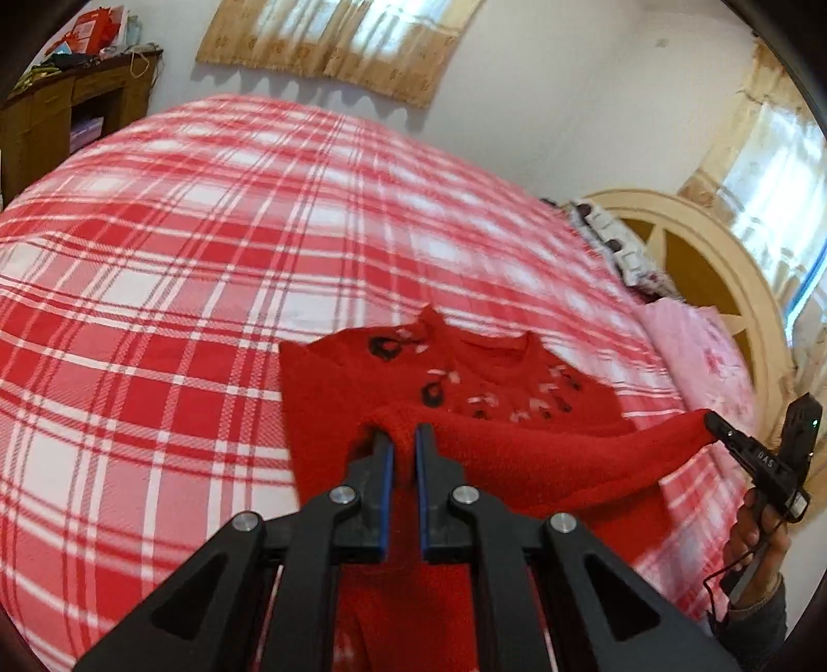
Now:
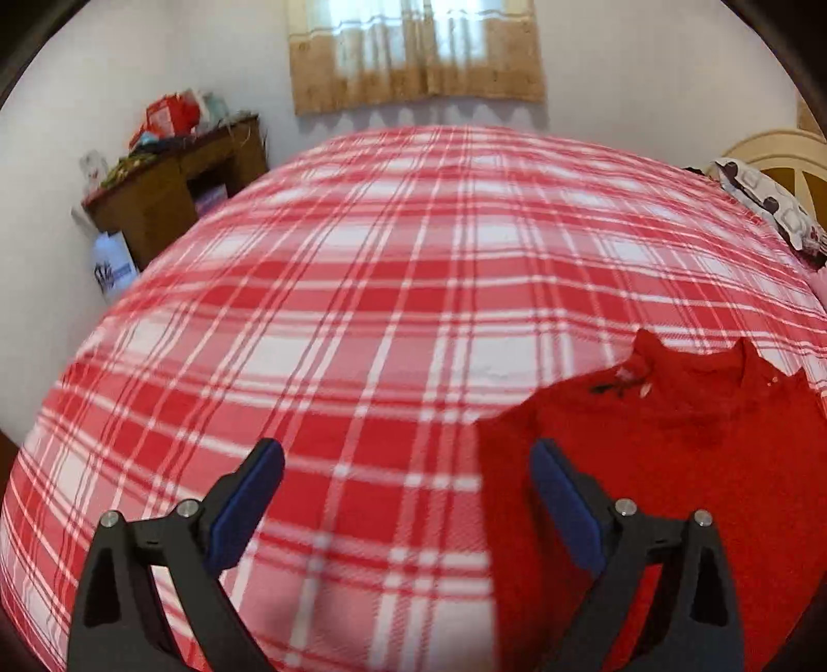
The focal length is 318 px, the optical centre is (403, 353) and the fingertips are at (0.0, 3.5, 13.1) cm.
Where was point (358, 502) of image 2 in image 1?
[190, 405]
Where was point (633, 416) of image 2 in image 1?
[408, 363]
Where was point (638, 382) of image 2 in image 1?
[416, 341]
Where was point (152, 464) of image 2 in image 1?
[22, 380]
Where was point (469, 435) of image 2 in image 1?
[276, 361]
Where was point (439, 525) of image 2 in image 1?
[251, 427]
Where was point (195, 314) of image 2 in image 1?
[66, 244]
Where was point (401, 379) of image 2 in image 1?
[228, 315]
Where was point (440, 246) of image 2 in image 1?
[278, 218]
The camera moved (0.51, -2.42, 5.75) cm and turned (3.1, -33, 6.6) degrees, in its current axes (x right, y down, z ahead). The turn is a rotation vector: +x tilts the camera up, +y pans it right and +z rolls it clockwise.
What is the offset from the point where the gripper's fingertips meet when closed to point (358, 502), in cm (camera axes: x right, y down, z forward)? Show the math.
In image 1: (190, 405)
Lens distortion: large, but it mostly cancels out here
Corrected for the turn = (190, 405) rotated by (-3.1, 33, -6.6) degrees = (404, 424)
Shift in y = 424 - 502 = -78 px
Pixels from centre = 424 - 353 = 71 px
Depth = (focal length * move down - pixels from centre * move ahead) / shift = (318 * (-2.42) - 71 * 5.75) / (-78) = (-769.56 - 408.25) / (-78) = -1177.81 / (-78) = 15.1 cm
Right of the camera ≈ -2.3 cm
Down from the camera ≈ 7.7 cm
Offset = (right, down, depth) - fingertips = (-2.3, 7.7, 15.1) - (0.0, 3.5, 13.1) = (-2.3, 4.2, 2.0) cm
If I closed now, would that point be between the fingertips? no
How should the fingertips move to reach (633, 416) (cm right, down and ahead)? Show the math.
In image 1: (408, 363)
Lens distortion: too large to triangulate
Depth ≈ 14.7 cm
Right of the camera ≈ 13.4 cm
Down from the camera ≈ 3.7 cm
Offset = (right, down, depth) - fingertips = (13.4, 3.7, 14.7) - (0.0, 3.5, 13.1) = (13.4, 0.2, 1.6) cm
If I closed now, would that point be between the fingertips? no
